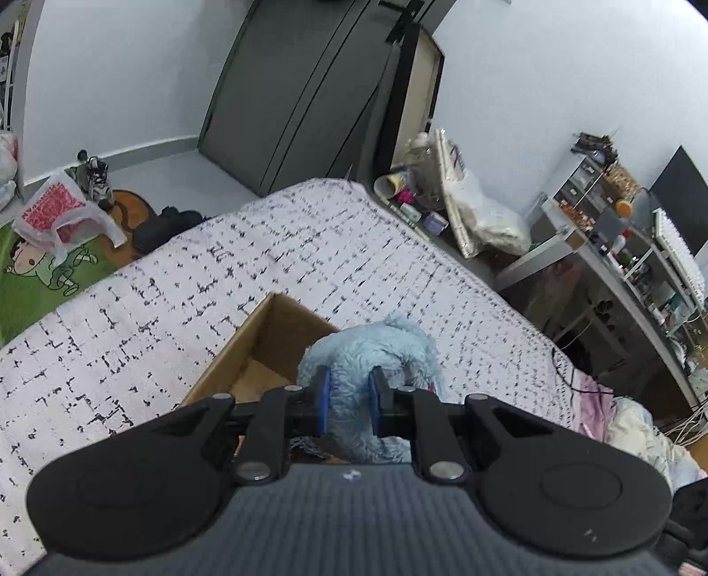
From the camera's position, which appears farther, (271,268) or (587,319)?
(587,319)

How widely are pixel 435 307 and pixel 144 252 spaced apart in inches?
31.87

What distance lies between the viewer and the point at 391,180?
0.779 m

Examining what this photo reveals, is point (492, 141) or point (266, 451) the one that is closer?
point (266, 451)

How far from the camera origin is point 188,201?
109.4 cm

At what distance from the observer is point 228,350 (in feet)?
0.625

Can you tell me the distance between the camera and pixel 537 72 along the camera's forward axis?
0.712 meters

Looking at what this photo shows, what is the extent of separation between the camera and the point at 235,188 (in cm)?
128.4

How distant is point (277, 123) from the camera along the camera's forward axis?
3.774 ft

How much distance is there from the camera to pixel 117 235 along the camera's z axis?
766 millimetres

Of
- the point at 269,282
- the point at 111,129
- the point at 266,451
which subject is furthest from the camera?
the point at 111,129

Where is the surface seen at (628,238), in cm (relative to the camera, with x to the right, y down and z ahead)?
(86.4, -17.8, 73.9)

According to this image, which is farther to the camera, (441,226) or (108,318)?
(441,226)

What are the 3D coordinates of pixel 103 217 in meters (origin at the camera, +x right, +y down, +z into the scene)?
(-0.702, -0.221, 0.722)

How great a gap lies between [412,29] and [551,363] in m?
0.781

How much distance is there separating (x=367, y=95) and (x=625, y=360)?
1.256m

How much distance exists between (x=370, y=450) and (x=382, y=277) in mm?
365

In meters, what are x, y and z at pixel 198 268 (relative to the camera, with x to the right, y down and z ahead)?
(-0.163, -0.029, 0.327)

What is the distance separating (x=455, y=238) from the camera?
30.49 inches

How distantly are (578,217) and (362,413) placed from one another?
34.65 inches

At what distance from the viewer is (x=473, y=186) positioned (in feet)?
2.624

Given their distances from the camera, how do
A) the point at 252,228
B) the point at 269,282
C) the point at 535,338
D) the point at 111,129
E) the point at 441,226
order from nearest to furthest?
the point at 269,282, the point at 252,228, the point at 535,338, the point at 441,226, the point at 111,129

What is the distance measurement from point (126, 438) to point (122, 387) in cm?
20.4
